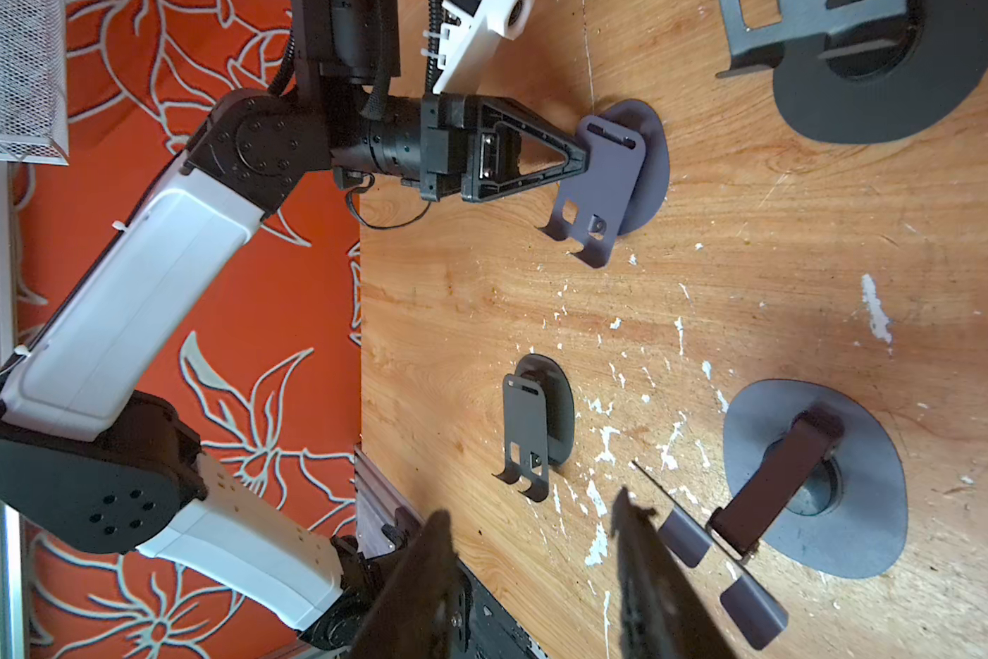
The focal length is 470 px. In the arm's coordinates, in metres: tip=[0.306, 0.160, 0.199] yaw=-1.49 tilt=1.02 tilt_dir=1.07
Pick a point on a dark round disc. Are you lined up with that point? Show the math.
Dark round disc: pixel (880, 106)
Going straight down, the gripper lands at: (881, 399)
Error right in the image ~ 0.001 m
Error up in the image ~ 0.117 m
Image right, in the arm's axes = (cos(yaw), sin(yaw)) = (cos(-1.49), sin(-1.49)) = (0.081, -0.997)
Image up, in the arm's axes = (-sin(yaw), cos(yaw)) = (0.997, 0.081)
Move = error right * image right + error up * image up = 0.001 * (0.081, -0.997) + 0.117 * (0.997, 0.081) = (0.117, 0.008) m
Goal = tip + move = (0.306, 0.160) + (0.117, 0.008) = (0.423, 0.168) m
Length of the move = sqrt(0.117**2 + 0.008**2) = 0.117 m
Lined up (within 0.02 m)? 0.117 >= 0.02, so no
